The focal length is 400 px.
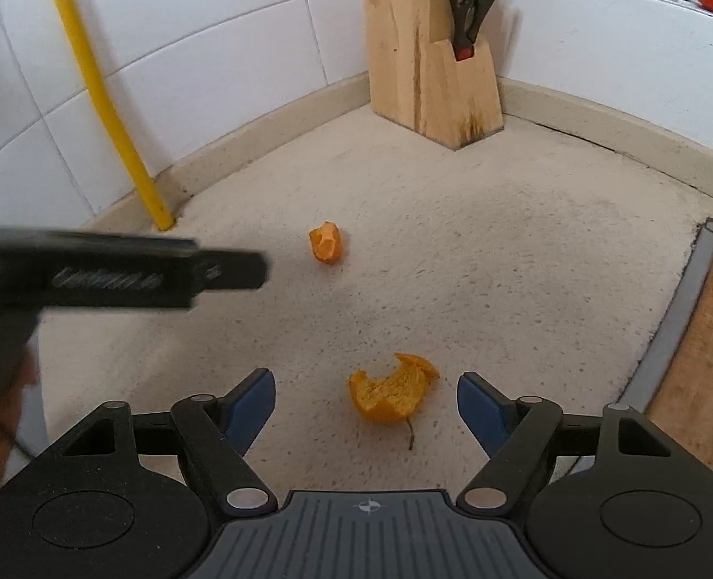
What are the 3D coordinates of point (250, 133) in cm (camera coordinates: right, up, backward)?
(-12.5, 18.2, -43.8)

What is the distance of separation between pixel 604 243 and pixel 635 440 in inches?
9.02

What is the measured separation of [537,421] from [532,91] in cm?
41.1

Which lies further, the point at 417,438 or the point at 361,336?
the point at 361,336

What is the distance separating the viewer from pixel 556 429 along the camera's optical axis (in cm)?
7.7

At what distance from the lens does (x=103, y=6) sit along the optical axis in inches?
10.43

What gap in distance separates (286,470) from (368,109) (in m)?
0.454

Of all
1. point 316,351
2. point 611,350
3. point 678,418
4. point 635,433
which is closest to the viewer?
point 635,433

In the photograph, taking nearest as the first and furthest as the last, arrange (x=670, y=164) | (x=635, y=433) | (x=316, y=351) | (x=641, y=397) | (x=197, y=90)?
(x=635, y=433) < (x=641, y=397) < (x=316, y=351) < (x=670, y=164) < (x=197, y=90)

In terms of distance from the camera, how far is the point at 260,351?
25.2 centimetres

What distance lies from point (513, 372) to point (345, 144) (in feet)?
1.055

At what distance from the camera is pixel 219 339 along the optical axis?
266 millimetres

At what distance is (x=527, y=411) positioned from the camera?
3.61 inches

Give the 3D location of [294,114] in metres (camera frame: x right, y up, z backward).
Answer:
(-0.077, 0.215, -0.462)

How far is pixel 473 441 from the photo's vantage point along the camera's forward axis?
18.3 centimetres

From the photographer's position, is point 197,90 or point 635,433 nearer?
point 635,433

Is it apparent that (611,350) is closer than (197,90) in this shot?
Yes

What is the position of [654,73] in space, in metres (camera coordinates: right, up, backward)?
(0.275, 0.203, -0.259)

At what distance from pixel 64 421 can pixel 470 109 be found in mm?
457

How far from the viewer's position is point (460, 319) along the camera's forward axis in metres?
0.238

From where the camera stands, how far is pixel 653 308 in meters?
0.206

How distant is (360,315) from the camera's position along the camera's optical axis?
25.6 cm

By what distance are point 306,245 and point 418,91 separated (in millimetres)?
203
